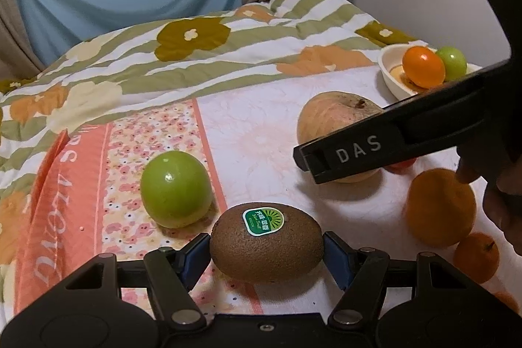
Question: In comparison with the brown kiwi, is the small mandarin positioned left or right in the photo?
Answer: right

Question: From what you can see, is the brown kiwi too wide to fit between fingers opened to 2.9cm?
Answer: yes

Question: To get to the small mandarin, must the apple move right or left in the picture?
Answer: right

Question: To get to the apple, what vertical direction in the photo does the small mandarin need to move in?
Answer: up

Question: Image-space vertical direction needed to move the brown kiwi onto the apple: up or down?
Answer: up

